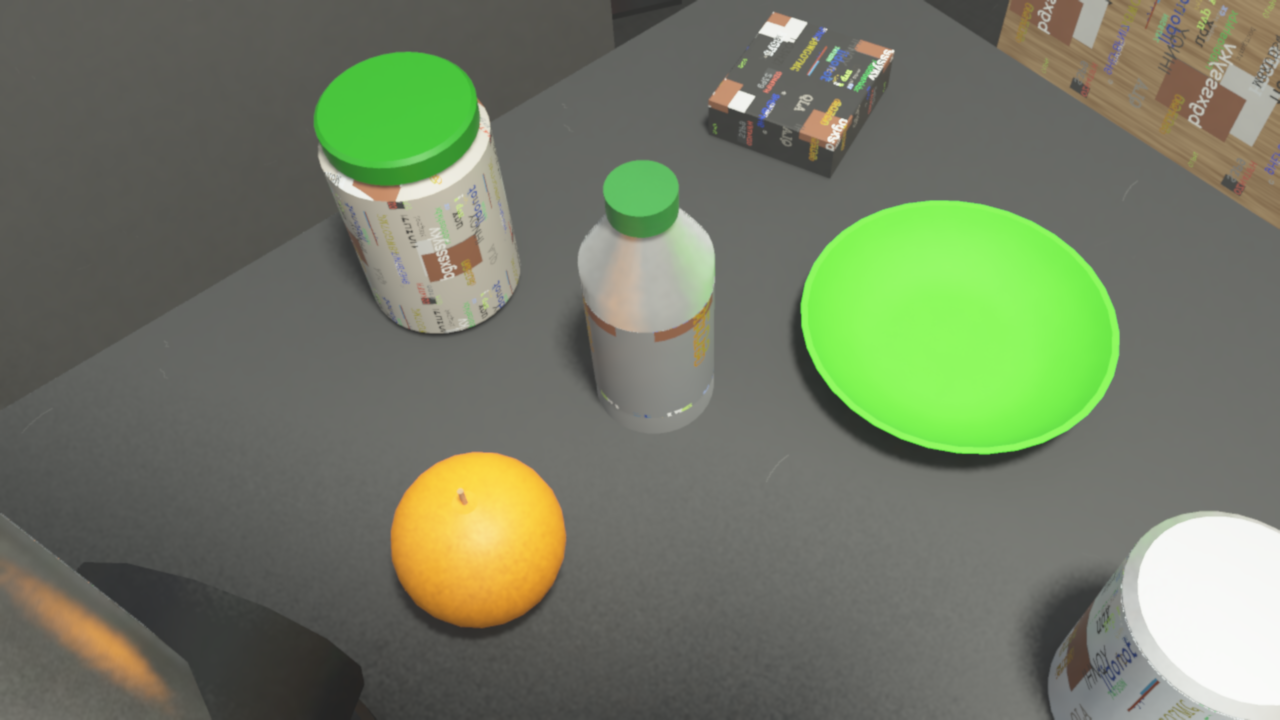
Input: Looking at this photo, would you say the bottle near (649, 302) is nearer to the camera than the bowl near (960, 327)? Answer yes or no.
Output: Yes.
Input: Where along the depth axis is the surface at (482, 594), counting from the camera (mm)? No need to be exact.
Output: 456 millimeters.
Input: What's the z-distance of the box near (800, 94) from the camera (mm)? No need to be exact.
Output: 637 millimeters.
Input: Nearer to camera: the jar near (419, 189), or the surface at (839, 258)?
Output: The jar near (419, 189).
Input: Report the depth value at the surface at (657, 290). Use mm. No need to be exact.
Output: 465 millimeters.
